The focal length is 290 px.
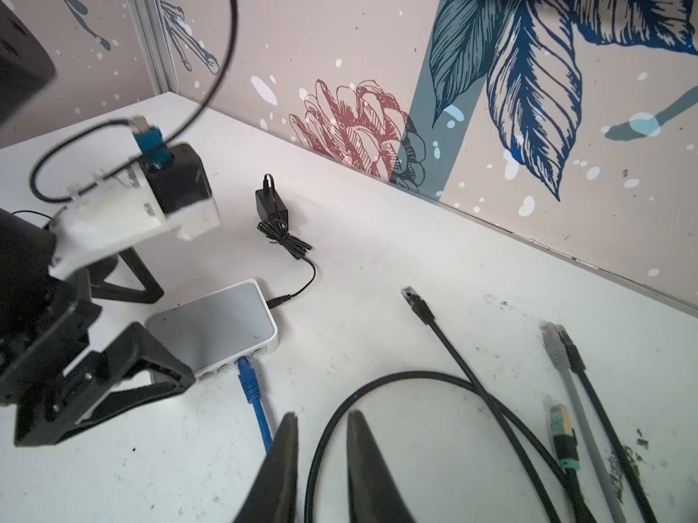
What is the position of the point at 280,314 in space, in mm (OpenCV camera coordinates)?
(-71, 50, 295)

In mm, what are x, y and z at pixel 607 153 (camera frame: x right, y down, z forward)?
(299, -119, 370)

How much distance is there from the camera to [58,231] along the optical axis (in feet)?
0.537

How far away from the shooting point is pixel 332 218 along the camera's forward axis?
0.399 metres

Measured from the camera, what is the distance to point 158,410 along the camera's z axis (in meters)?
0.223

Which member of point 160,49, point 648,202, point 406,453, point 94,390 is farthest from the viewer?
point 160,49

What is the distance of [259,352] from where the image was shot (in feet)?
0.874

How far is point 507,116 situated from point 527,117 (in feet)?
0.071

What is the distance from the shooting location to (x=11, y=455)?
0.621ft

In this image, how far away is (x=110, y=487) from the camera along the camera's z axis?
0.619ft

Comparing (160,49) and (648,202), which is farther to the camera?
(160,49)

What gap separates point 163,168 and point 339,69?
379mm

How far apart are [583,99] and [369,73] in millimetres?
265

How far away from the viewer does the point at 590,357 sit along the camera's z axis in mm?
317

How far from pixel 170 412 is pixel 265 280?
0.466ft

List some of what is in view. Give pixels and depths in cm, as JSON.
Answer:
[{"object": "adapter", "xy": [271, 205], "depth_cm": 34.6}, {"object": "blue plug", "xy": [246, 369], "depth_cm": 24.0}]

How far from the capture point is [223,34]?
1.672 feet

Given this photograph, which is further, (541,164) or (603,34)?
(541,164)
